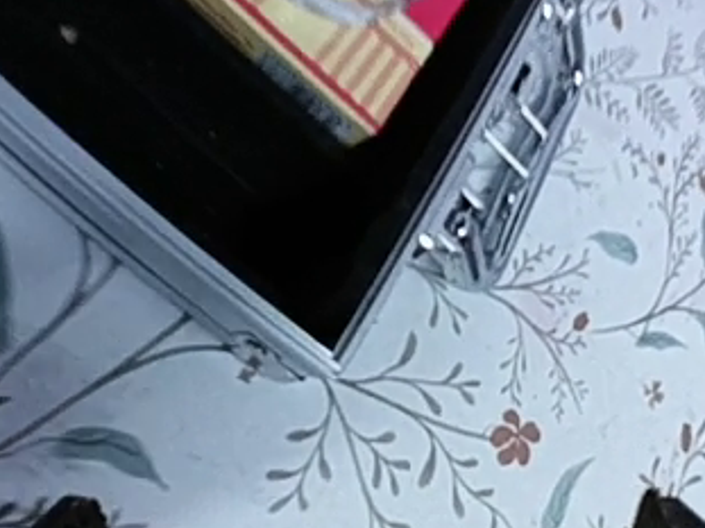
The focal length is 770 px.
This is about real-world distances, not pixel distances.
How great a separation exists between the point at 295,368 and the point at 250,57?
0.07 m

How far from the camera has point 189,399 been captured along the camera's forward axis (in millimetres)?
178

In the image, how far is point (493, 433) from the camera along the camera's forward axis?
0.22 meters

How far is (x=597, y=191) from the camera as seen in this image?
26.4cm

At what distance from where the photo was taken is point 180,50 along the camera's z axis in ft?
0.56

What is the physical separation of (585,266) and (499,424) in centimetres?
6.6

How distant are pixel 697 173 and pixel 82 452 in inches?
10.16

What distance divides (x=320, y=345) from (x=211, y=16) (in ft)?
0.26

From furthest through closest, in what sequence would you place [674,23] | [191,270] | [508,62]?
[674,23]
[508,62]
[191,270]

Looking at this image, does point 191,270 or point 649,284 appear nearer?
point 191,270

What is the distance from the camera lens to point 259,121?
178 mm

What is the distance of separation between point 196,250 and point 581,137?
0.542 ft

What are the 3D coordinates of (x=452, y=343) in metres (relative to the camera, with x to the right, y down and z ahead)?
(0.028, 0.023, 0.219)

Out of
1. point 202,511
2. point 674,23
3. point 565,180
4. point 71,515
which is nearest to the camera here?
point 71,515

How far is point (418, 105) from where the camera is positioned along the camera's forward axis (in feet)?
0.64

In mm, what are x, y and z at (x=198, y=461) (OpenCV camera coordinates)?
(-36, 47, 176)

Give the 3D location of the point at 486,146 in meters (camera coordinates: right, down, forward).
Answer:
(0.042, -0.037, 0.238)

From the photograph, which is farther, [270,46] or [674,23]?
[674,23]

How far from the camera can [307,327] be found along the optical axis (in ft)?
0.53

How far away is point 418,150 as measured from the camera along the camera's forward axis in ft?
0.61

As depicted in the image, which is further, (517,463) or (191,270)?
(517,463)

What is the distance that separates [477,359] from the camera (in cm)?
22.3
